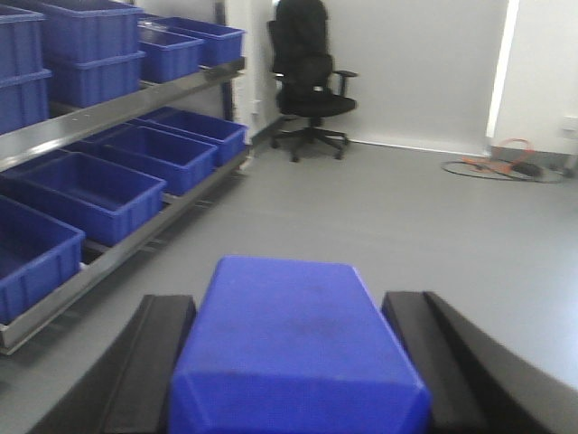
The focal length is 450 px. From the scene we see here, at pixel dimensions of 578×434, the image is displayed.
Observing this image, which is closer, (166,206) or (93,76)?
(93,76)

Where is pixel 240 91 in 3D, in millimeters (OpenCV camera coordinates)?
(-308, -730, 2963)

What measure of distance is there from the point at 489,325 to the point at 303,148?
2.141 metres

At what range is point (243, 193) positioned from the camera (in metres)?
2.709

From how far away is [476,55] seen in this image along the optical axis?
3.088 m

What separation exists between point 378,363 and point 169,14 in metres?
2.774

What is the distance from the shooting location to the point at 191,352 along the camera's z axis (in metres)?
0.079

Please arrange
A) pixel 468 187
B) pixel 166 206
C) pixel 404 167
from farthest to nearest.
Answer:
pixel 404 167 → pixel 468 187 → pixel 166 206

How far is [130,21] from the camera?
1563mm

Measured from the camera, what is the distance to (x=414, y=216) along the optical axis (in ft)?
7.948

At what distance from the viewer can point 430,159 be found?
3.231 m

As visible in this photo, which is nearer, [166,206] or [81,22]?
[81,22]

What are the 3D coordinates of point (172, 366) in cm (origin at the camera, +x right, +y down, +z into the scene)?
(-2.1, 3.1, 8.3)

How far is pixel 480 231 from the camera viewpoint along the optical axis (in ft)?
7.448

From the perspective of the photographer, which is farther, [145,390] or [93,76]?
[93,76]

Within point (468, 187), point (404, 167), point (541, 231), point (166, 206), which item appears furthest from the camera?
point (404, 167)

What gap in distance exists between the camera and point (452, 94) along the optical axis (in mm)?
3221

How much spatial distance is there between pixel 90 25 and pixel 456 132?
264.9 cm

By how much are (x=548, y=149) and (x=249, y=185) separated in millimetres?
2034

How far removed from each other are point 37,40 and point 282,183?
5.836ft

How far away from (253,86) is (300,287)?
3217mm

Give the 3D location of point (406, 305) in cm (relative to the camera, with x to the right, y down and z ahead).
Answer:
(2.8, 2.4, 10.4)

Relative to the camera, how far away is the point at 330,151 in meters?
3.421
